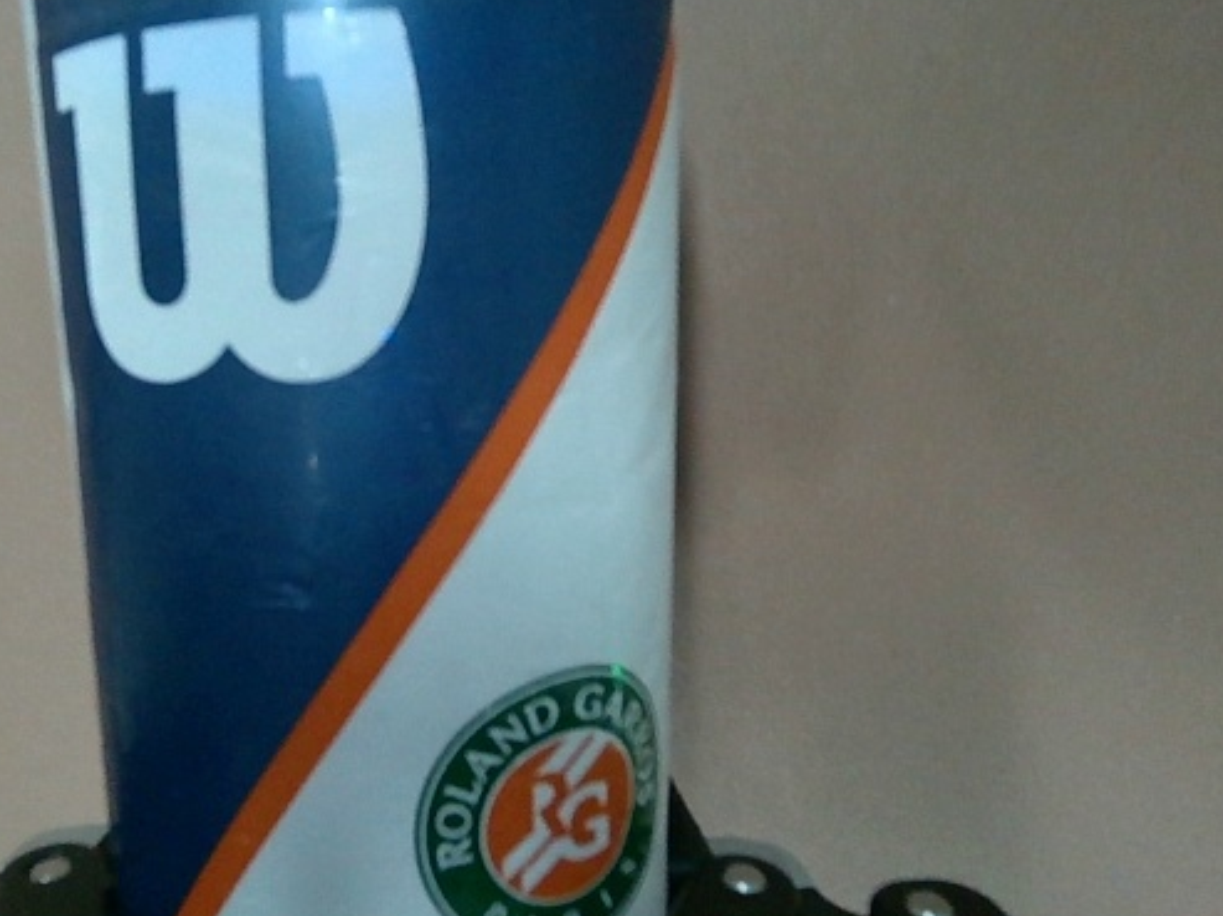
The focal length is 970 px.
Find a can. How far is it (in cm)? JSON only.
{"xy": [353, 83], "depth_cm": 8.4}
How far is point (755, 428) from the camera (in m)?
0.17
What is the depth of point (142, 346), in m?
0.09
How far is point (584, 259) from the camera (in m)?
0.09
